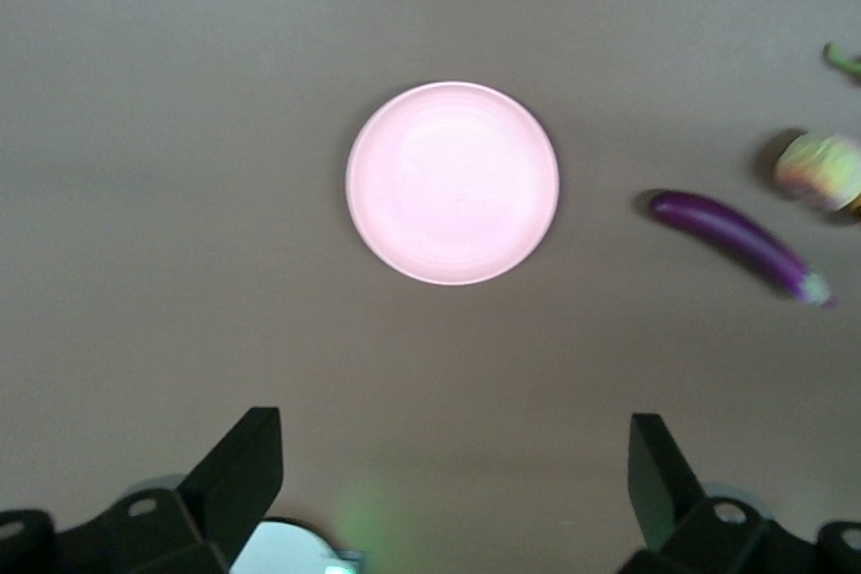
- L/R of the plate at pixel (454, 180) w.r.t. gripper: Left.
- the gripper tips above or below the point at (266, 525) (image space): Above.
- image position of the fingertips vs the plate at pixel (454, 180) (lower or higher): Lower.
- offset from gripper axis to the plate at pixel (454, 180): Left by 2.9 centimetres, up by 6.7 centimetres.
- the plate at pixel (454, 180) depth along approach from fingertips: 42.1 centimetres.
